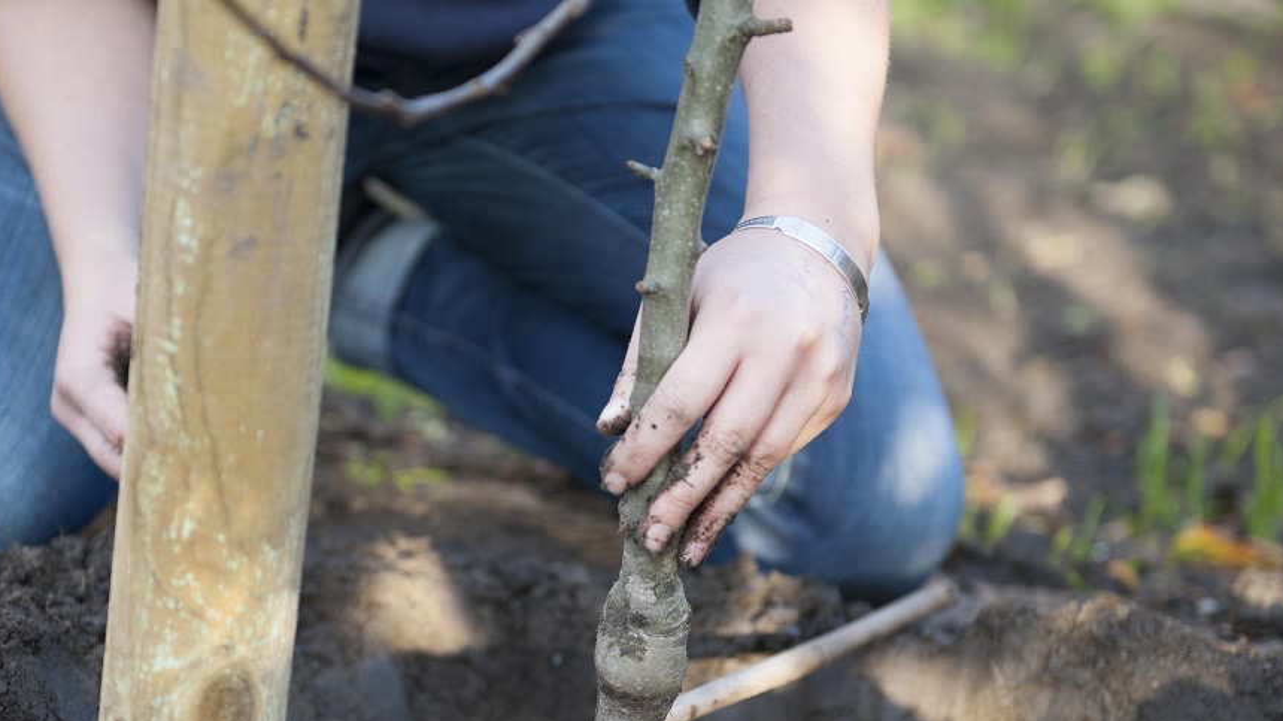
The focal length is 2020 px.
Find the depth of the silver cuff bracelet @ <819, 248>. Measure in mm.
Around 911 mm.

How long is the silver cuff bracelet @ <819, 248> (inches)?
Around 2.3 in.

